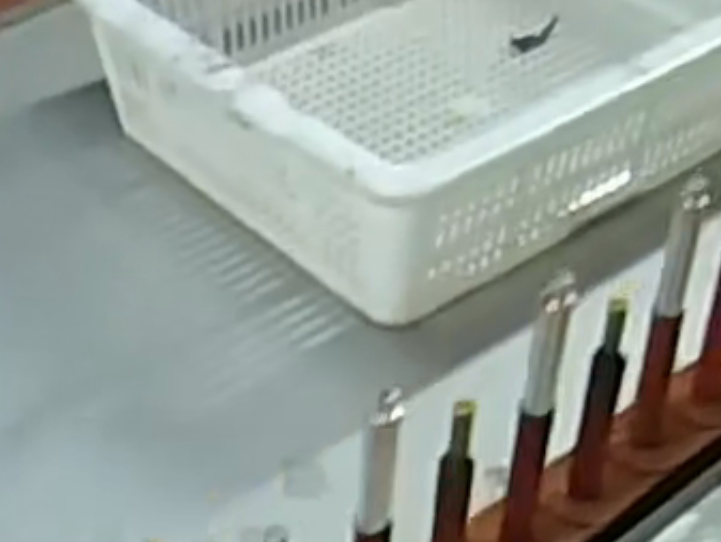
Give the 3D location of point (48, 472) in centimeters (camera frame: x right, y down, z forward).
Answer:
(-16.8, 10.8, 78.5)

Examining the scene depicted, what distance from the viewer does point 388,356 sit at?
0.89m

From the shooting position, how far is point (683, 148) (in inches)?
39.99

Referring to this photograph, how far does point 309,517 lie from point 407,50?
18.98 inches

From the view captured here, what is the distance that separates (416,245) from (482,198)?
52mm

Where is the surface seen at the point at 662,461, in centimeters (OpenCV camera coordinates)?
(16.1, 10.2, 78.2)

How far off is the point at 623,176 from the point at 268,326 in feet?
0.86

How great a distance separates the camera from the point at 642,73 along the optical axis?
870 millimetres

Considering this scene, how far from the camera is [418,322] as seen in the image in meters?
0.88

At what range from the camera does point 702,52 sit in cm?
90.9

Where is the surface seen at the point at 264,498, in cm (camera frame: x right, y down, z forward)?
(-5.2, 12.2, 78.2)

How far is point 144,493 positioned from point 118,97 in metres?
0.36

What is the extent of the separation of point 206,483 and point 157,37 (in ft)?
0.88

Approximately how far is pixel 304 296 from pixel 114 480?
0.629 ft

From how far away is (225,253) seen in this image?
94.1 cm

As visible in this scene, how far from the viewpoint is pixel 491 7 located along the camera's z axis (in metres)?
1.19

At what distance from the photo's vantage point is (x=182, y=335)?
0.87 metres

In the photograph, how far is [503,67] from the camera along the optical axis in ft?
3.72
